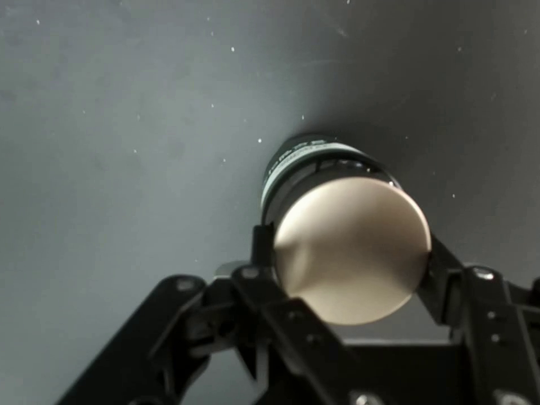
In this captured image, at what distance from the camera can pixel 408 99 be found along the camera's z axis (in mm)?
252

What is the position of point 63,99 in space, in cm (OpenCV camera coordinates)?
(-13.3, -6.7, 26.6)

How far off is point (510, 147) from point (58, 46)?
0.943 ft

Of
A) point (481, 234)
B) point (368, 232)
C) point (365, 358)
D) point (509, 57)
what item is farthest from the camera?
point (481, 234)

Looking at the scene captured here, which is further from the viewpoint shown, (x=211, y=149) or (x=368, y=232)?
(x=211, y=149)

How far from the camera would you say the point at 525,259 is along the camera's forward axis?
277mm

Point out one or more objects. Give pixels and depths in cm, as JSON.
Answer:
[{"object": "brown cap", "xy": [356, 275], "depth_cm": 15.4}]

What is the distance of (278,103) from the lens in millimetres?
258

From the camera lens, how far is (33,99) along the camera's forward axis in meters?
0.267

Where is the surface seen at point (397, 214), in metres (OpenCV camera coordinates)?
(0.046, 0.004, 0.149)

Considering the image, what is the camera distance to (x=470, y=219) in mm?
271

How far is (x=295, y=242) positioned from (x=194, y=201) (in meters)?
0.143

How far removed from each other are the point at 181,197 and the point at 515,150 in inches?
8.47

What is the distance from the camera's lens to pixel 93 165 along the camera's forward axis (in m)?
0.277

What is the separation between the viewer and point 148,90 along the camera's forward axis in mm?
261

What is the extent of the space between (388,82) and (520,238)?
136mm

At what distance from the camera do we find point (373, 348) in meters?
0.095

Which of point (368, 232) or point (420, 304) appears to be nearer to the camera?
point (368, 232)
